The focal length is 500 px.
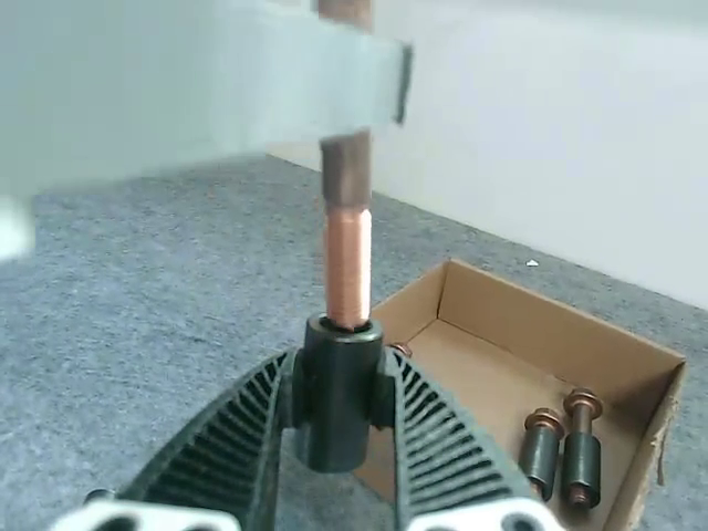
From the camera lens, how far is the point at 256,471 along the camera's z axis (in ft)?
0.278

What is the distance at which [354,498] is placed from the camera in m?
0.245

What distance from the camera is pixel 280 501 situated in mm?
240

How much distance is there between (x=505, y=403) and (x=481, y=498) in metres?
0.241

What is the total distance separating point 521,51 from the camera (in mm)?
434

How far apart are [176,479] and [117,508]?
0.011 metres

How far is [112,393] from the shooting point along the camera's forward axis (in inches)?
11.42

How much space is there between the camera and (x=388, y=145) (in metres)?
0.555

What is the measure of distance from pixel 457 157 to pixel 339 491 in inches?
14.13

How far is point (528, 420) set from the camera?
10.96 inches

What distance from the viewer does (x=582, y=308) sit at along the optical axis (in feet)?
1.335

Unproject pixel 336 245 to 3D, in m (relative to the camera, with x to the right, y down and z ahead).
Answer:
(-0.006, -0.004, 0.106)

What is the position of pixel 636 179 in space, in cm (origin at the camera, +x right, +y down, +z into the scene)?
(22.5, -7.2, 41.7)

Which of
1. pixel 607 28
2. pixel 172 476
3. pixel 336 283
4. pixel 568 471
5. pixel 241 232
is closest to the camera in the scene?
pixel 172 476

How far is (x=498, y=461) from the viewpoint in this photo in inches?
3.36

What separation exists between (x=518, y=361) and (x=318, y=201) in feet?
1.000

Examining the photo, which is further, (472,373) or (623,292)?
(623,292)

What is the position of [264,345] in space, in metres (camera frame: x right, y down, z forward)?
(-0.069, 0.054, 0.337)

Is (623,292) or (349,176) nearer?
(349,176)

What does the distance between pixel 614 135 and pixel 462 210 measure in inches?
6.35

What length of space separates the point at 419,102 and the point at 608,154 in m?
0.189

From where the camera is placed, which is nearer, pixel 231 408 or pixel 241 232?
pixel 231 408

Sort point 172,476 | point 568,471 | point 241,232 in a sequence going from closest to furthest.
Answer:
point 172,476
point 568,471
point 241,232
